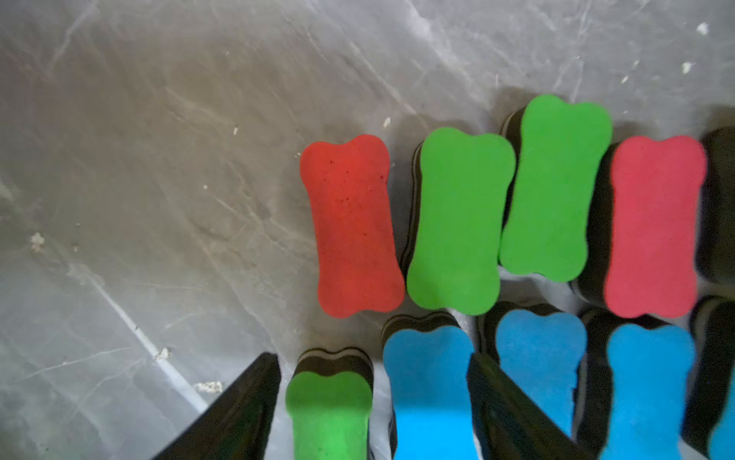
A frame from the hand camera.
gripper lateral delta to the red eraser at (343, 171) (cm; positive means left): +1.1
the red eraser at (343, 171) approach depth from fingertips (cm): 4.4
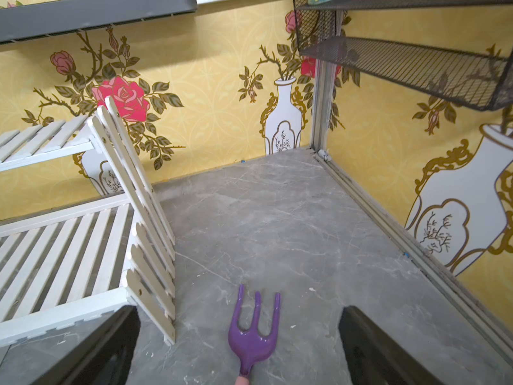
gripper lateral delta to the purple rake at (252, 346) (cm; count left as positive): -2.4
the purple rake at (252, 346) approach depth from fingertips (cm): 12.2
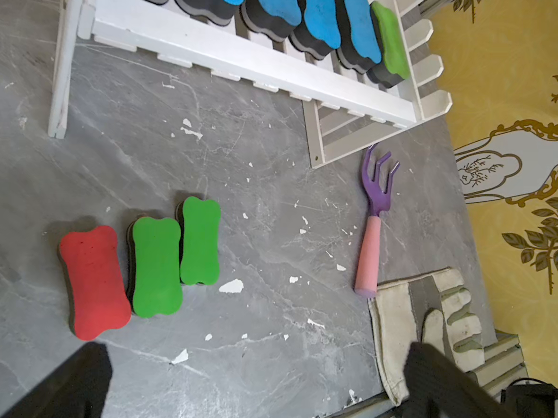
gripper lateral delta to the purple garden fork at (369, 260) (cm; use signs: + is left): -14.8
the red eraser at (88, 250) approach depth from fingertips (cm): 12.0
